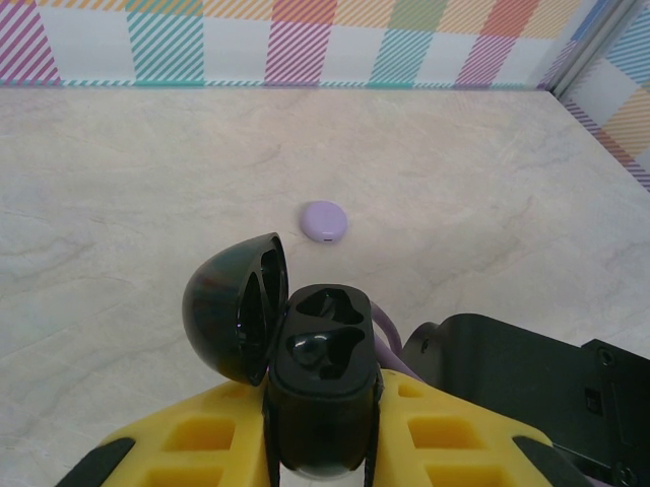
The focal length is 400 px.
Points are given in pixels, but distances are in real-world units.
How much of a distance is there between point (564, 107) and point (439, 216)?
0.46m

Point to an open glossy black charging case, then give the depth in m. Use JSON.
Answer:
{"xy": [325, 350], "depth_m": 0.080}

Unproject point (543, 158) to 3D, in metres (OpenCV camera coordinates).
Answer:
(0.349, -0.134, 0.614)

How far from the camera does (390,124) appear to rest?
578 mm

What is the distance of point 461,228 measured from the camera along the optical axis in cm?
48.1

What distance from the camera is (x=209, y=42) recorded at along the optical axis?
51.8cm

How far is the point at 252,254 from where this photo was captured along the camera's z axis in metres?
0.08

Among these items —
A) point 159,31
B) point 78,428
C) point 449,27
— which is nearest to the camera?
point 78,428

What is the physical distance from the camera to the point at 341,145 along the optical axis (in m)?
0.53

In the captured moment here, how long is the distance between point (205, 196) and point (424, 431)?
1.290 ft

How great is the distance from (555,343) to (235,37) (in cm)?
53.1

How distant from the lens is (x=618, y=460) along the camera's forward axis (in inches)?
4.53

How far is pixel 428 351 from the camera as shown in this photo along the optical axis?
15.1cm

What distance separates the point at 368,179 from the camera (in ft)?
1.63

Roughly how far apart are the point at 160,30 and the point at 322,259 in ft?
1.15

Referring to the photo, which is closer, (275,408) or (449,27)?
(275,408)

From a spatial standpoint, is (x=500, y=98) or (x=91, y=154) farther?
(x=500, y=98)

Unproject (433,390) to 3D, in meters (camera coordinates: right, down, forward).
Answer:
(0.022, 0.028, 0.075)

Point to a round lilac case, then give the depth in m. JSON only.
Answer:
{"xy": [325, 220], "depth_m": 0.418}
